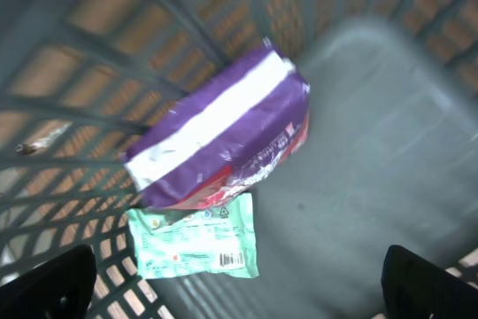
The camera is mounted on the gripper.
If the purple pack were moved to exactly where the green pouch is, would it look smaller in the photo?
Answer:
yes
A list sorted from nearest to farthest from the camera puts the purple pack before the green pouch. Is that order correct or wrong?
Answer:
correct
Which has less clearance from the photo's top edge, the green pouch or the purple pack?
Answer:
the purple pack
